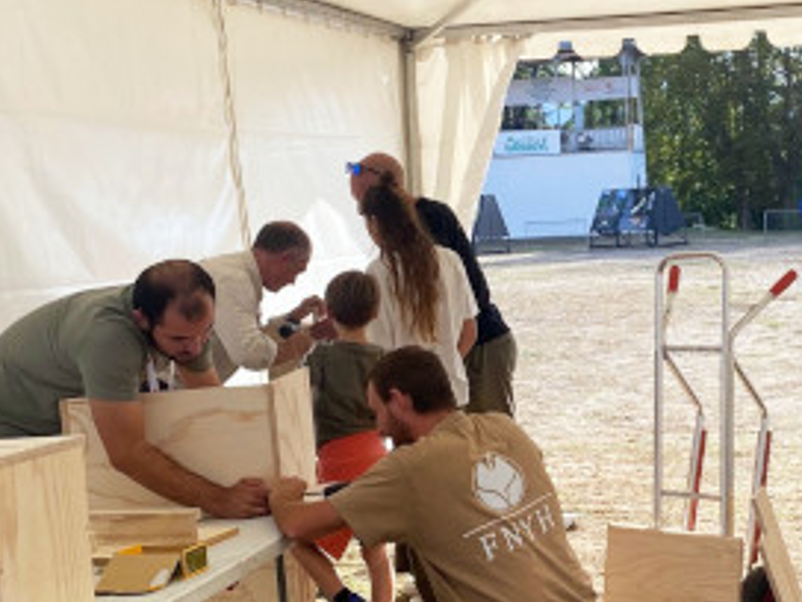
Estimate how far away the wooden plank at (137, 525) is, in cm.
333.0
